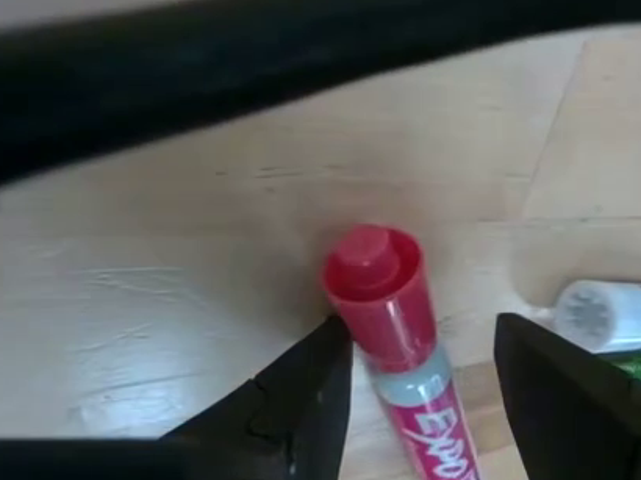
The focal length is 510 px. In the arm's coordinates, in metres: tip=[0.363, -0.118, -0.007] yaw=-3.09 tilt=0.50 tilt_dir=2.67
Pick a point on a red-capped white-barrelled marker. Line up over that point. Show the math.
Red-capped white-barrelled marker: pixel (405, 386)
Going straight down, the gripper lands at: (428, 340)
Error right in the picture ≈ -0.011 m
Error up in the picture ≈ 0.003 m
Picture right, in the arm's axes = (cos(yaw), sin(yaw)) = (cos(-3.09), sin(-3.09)) = (-0.999, -0.052)
Picture up, in the arm's axes = (-sin(yaw), cos(yaw)) = (0.052, -0.999)
Move = error right · picture right + error up · picture up = -0.011 · (-0.999, -0.052) + 0.003 · (0.052, -0.999) = (0.011, -0.002) m
New position = tip + move = (0.363, -0.118) + (0.011, -0.002) = (0.374, -0.120) m
Distance to move = √(0.011² + (-0.002)²) = 0.011 m
Lined up to begin with (within 0.02 m)? 0.011 < 0.02, so yes
